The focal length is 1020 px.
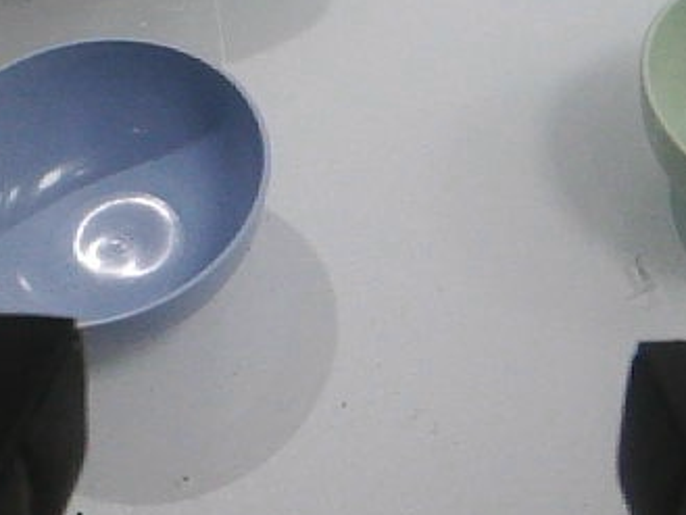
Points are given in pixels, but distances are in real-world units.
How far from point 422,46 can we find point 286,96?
71mm

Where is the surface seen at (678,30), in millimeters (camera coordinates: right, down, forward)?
(140, -94, 417)

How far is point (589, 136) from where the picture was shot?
1.479 feet

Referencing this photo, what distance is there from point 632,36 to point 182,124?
219mm

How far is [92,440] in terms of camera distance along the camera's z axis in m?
0.39

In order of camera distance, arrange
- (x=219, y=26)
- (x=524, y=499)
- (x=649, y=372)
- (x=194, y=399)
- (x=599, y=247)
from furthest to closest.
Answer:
(x=219, y=26) > (x=599, y=247) > (x=194, y=399) > (x=524, y=499) > (x=649, y=372)

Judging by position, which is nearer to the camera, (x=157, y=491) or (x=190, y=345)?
(x=157, y=491)

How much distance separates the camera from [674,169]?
0.39 metres

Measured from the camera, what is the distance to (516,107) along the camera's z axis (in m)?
0.46

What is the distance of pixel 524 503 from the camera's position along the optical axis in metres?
0.37

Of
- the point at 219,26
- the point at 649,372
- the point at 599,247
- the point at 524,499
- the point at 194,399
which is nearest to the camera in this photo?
the point at 649,372

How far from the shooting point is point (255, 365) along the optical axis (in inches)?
15.81

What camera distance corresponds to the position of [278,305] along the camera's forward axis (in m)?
0.41

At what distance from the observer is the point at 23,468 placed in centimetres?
9.3

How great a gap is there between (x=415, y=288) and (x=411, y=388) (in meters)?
0.04

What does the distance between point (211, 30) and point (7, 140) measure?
4.87 inches

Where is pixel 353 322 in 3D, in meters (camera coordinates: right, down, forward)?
(0.004, 0.025, 0.410)

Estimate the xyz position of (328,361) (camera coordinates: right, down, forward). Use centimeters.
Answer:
(-0.6, 4.0, 40.1)

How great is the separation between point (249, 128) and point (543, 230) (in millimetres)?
130

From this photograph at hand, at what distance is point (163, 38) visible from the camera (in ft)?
1.63

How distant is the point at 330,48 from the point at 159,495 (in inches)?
8.78

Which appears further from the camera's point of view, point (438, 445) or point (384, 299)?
point (384, 299)

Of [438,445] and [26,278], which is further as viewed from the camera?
[26,278]
